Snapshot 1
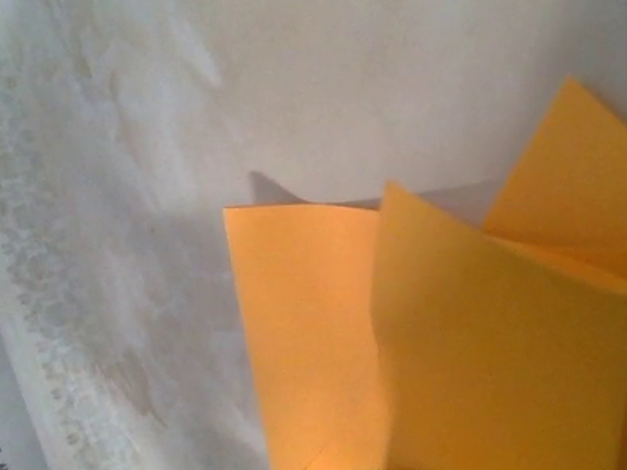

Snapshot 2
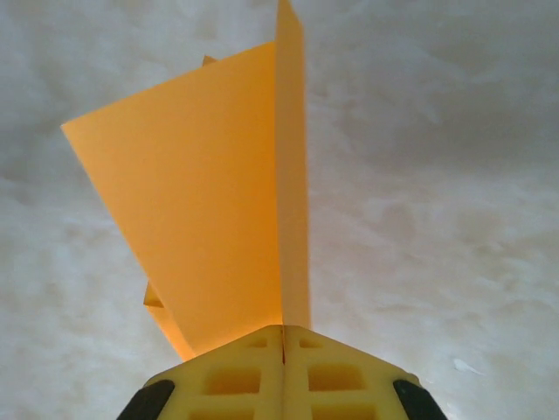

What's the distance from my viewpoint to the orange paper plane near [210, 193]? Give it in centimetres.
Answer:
10.2 cm
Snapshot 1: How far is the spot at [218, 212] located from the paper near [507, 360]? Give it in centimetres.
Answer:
6.9 cm
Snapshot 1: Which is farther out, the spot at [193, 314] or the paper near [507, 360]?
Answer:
The spot at [193, 314]
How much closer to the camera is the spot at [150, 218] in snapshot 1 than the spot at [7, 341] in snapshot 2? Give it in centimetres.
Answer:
14.8 cm
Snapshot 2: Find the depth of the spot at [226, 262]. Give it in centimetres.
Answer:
10.6 cm
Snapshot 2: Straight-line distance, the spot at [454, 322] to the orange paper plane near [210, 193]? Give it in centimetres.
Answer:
17.3 cm
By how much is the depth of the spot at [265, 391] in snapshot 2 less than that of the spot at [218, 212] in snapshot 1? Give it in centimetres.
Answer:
6.0 cm
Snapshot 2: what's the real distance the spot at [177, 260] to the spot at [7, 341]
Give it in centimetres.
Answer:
30.7 cm
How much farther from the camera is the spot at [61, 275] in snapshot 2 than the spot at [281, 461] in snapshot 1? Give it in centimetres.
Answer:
16.4 cm
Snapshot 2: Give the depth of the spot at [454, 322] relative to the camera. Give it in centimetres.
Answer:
20.0 cm
